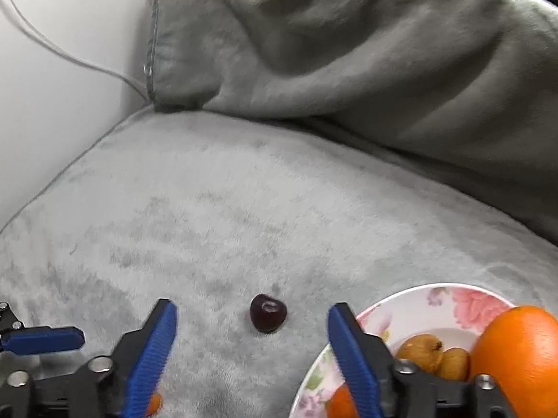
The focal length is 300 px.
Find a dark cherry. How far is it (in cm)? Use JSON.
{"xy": [269, 313], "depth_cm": 17.9}
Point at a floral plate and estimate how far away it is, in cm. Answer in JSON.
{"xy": [469, 299], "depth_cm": 14.4}
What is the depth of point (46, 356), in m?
0.19
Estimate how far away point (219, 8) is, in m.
0.27
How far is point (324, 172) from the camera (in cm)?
26.6
